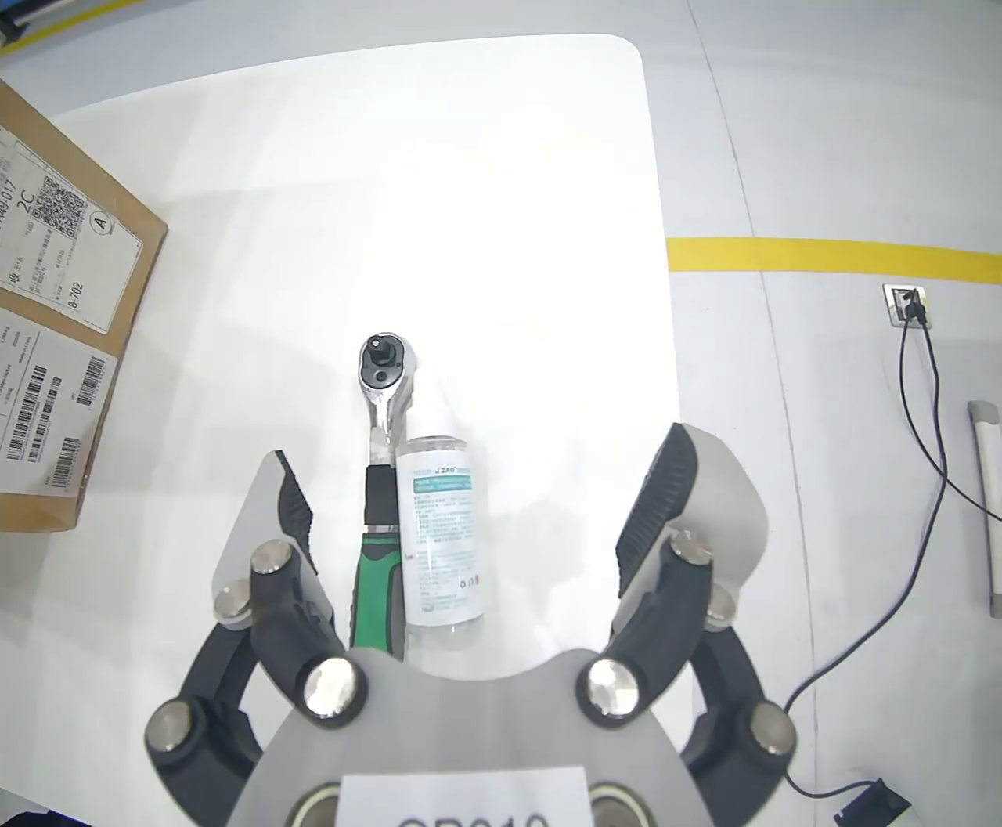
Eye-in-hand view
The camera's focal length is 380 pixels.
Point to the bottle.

(x=440, y=534)

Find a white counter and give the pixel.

(x=510, y=195)

